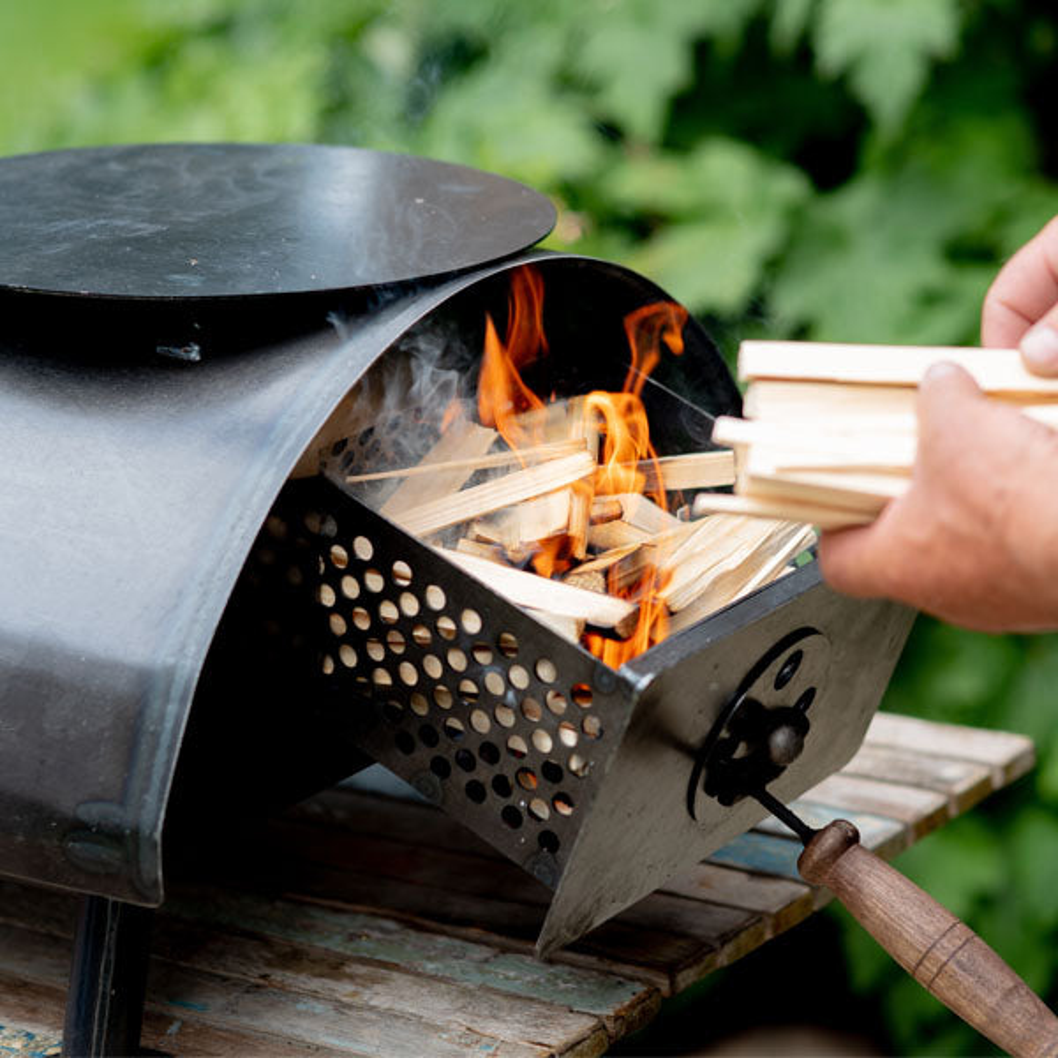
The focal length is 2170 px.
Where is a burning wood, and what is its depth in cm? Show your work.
Pixel: (586, 498)
Endpoints: (445, 424), (759, 586)
Size in pixels = sqrt((759 - 445)^2 + (586 - 424)^2) = 353 px
Physical size ≈ 18.1 cm
Distance = focal length * physical size / size in pixels = 2170 * 18.1 / 353 = 111.3 cm
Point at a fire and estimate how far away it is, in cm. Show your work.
Pixel: (591, 424)
Endpoints: (531, 268), (640, 653)
Size in pixels = sqrt((640 - 531)^2 + (653 - 268)^2) = 400 px
Physical size ≈ 21.4 cm
Distance = focal length * physical size / size in pixels = 2170 * 21.4 / 400 = 116.1 cm
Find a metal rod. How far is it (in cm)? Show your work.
Pixel: (785, 815)
Endpoints: (752, 790), (812, 838)
Size in pixels = sqrt((812 - 752)^2 + (838 - 790)^2) = 77 px
Physical size ≈ 3.8 cm
Distance = focal length * physical size / size in pixels = 2170 * 3.8 / 77 = 107.1 cm
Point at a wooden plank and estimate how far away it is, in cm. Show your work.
Pixel: (473, 462)
Endpoints: (346, 480), (582, 447)
Size in pixels = sqrt((582 - 346)^2 + (480 - 447)^2) = 238 px
Physical size ≈ 12.5 cm
Distance = focal length * physical size / size in pixels = 2170 * 12.5 / 238 = 114.0 cm
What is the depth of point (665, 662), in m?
0.970
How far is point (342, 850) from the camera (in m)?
1.299
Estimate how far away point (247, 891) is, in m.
1.236
